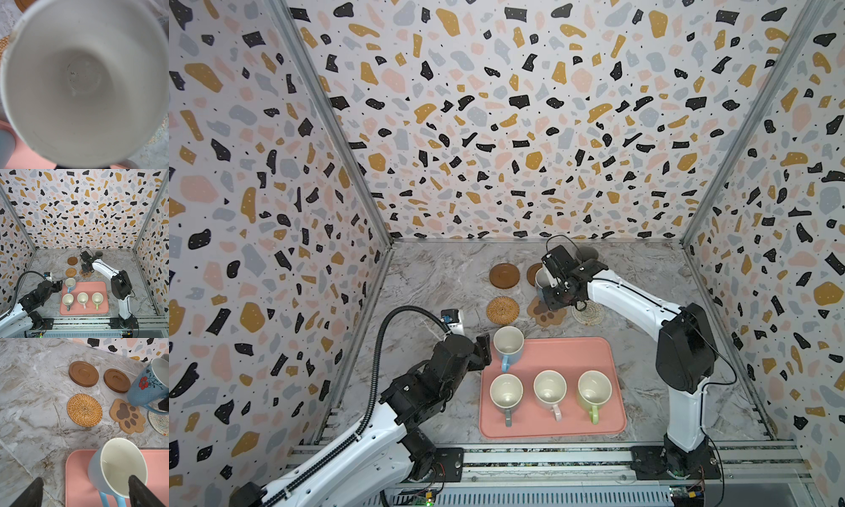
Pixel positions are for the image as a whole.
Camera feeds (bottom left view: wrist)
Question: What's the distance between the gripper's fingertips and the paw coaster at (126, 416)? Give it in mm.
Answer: 303 millimeters

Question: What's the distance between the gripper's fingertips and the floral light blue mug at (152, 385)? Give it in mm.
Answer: 240 millimeters

